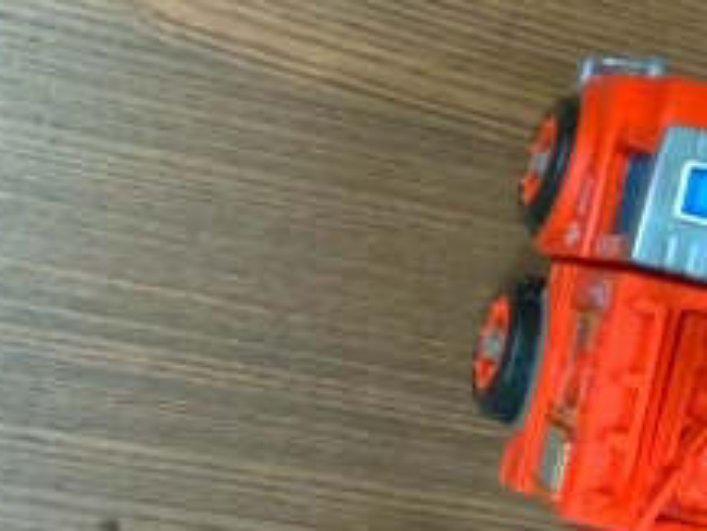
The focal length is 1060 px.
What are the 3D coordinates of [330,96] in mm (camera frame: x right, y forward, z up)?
(-5, 254, 41)

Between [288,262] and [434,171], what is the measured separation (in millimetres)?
41

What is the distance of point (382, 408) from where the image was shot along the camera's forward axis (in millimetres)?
255

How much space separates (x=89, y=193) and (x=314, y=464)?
81 mm

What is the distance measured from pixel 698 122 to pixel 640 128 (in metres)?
0.01

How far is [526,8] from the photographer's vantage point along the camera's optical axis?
0.840 ft

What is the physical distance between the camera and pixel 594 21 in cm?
25.7

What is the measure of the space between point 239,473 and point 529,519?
0.227ft

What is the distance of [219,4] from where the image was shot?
0.829ft

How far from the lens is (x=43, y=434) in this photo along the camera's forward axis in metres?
0.25

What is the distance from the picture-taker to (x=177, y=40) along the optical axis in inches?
9.92

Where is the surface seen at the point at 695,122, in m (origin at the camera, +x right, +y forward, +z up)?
(0.070, 0.208, 0.029)

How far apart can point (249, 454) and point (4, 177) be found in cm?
8.4

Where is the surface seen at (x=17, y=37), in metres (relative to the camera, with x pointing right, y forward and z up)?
(-0.077, 0.251, 0.053)

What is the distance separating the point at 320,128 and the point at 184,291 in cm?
4.9

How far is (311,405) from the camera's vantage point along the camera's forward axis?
0.25 metres

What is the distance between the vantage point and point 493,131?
256 mm

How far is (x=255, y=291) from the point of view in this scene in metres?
0.25
